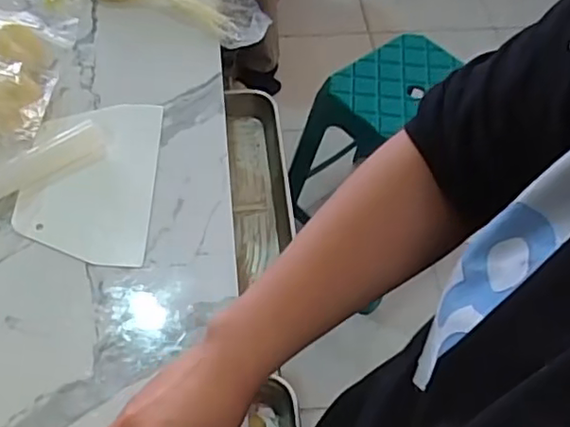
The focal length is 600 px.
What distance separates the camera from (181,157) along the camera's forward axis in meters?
0.560

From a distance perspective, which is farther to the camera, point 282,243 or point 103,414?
point 282,243

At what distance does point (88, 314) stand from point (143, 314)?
44mm

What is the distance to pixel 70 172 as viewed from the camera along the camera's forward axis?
52.4cm

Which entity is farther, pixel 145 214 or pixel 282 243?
pixel 282 243

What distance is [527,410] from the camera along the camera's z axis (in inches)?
8.03

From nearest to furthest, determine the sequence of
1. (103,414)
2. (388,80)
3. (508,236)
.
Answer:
(508,236) → (103,414) → (388,80)

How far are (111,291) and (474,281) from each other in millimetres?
303

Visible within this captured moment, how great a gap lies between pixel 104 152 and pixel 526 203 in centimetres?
39.2

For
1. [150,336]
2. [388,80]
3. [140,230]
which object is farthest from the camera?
[388,80]

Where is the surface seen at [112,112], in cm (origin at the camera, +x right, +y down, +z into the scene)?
(-17.0, -9.7, 57.2)

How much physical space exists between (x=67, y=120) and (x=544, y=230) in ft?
1.503

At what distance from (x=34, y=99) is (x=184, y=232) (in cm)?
19.4

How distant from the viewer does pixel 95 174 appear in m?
0.527

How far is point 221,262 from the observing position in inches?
19.71

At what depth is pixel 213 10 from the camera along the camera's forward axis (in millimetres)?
666

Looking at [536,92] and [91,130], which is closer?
[536,92]

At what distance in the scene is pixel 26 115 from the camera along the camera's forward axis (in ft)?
1.680

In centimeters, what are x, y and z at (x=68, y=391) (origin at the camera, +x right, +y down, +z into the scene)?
(-16.3, 13.4, 42.0)

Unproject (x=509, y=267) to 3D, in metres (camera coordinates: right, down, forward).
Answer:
(0.090, 0.023, 0.258)

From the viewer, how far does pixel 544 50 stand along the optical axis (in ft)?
1.030

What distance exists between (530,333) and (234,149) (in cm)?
67.4

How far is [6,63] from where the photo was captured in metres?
0.544
